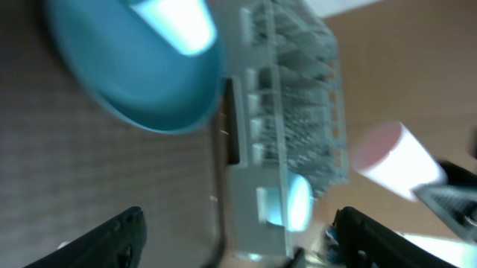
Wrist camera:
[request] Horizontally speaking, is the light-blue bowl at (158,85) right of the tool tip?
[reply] No.
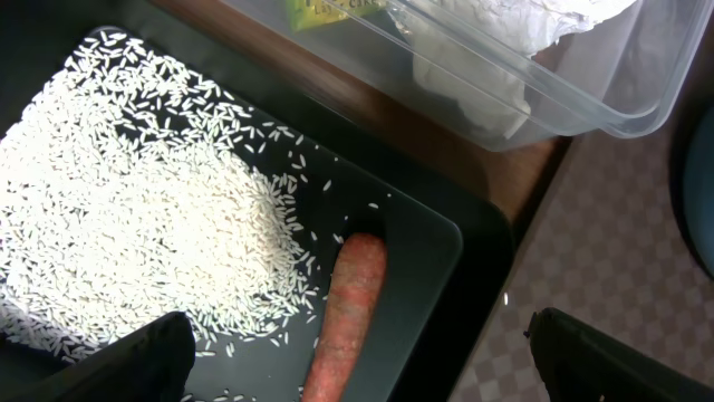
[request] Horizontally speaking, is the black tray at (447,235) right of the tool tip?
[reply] Yes.
